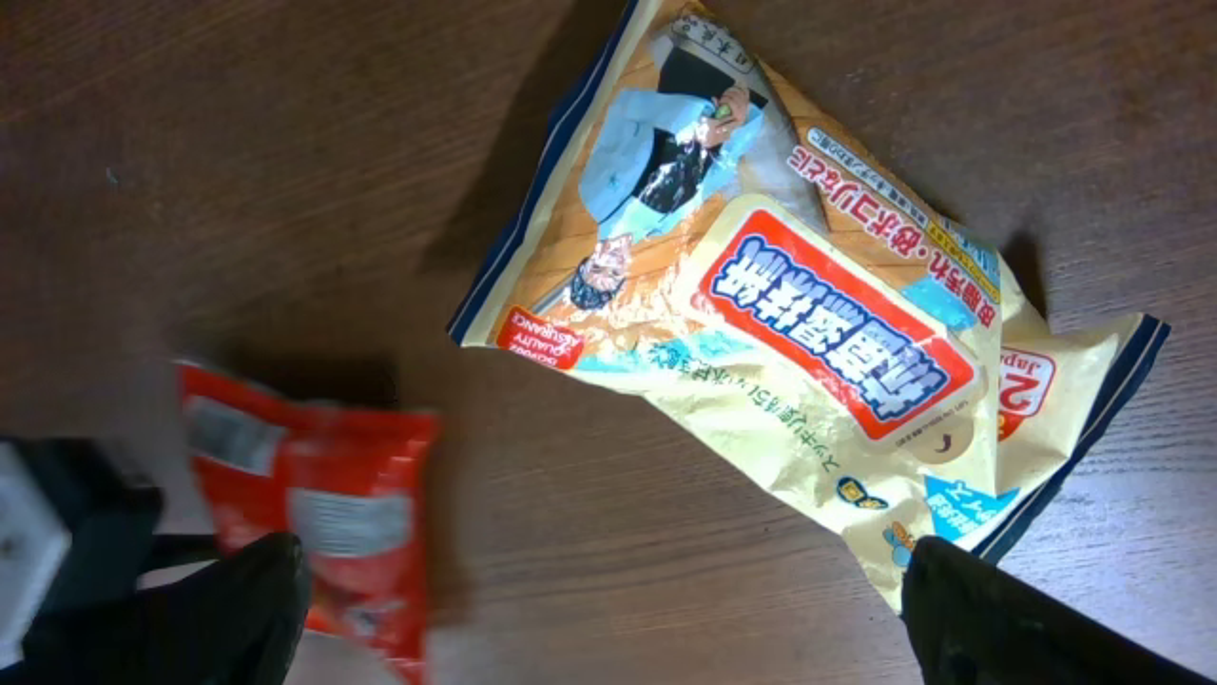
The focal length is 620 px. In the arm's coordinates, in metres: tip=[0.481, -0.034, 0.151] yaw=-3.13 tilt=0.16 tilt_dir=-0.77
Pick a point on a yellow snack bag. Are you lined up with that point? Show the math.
Yellow snack bag: pixel (725, 273)
Where the gripper would land: (643, 341)
Offset right in the picture ~ 0.024 m
Offset up in the picture ~ 0.024 m
Picture right, in the arm's axes = (cos(yaw), sin(yaw)) = (cos(-3.13), sin(-3.13)) = (-1.000, -0.012)
Picture up, in the arm's axes = (-sin(yaw), cos(yaw)) = (0.012, -1.000)
Move = offset right * picture right + offset up * picture up = 0.024 * (-1.000, -0.012) + 0.024 * (0.012, -1.000) = (-0.024, -0.024) m
Goal = tip + move = (0.481, -0.034) + (-0.024, -0.024) = (0.457, -0.058) m
Distance to move = sqrt((-0.024)**2 + (-0.024)**2) = 0.034 m
Lined up (within 0.02 m)? 0.034 >= 0.02, so no
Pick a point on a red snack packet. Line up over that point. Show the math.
Red snack packet: pixel (307, 467)
Where the gripper would land: (643, 341)
Offset right in the picture ~ -0.130 m
Offset up in the picture ~ -0.060 m
Picture right, in the arm's axes = (cos(yaw), sin(yaw)) = (cos(-3.13), sin(-3.13)) = (-1.000, -0.012)
Picture up, in the arm's axes = (-sin(yaw), cos(yaw)) = (0.012, -1.000)
Move = offset right * picture right + offset up * picture up = -0.130 * (-1.000, -0.012) + (-0.060) * (0.012, -1.000) = (0.129, 0.062) m
Goal = tip + move = (0.481, -0.034) + (0.129, 0.062) = (0.610, 0.028) m
Distance to move = sqrt(0.129**2 + 0.062**2) = 0.143 m
Lined up before moving (within 0.02 m)? 0.143 >= 0.02, so no
